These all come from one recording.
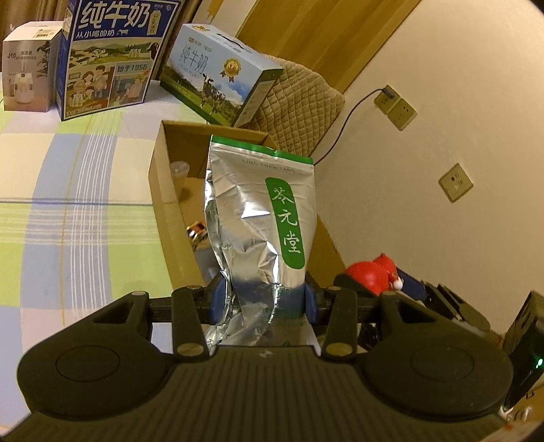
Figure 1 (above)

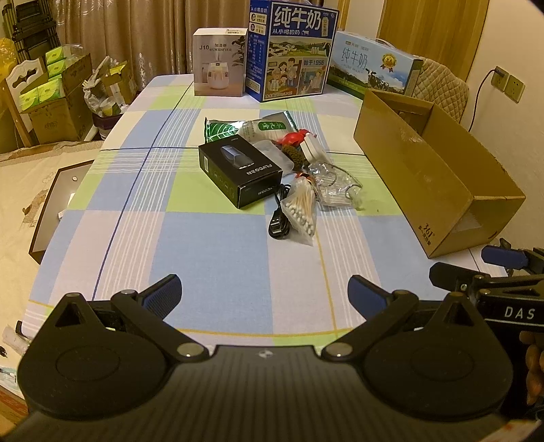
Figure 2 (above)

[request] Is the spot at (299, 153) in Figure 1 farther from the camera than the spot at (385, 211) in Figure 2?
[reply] Yes
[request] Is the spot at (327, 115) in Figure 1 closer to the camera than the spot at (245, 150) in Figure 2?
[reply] No
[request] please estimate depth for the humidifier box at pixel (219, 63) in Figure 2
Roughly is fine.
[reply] 56 cm
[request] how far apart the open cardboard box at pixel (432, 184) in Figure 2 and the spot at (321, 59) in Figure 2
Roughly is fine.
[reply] 50 cm
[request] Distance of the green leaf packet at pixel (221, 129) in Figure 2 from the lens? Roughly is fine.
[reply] 46 cm
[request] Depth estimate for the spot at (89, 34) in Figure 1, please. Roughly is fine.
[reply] 28 cm
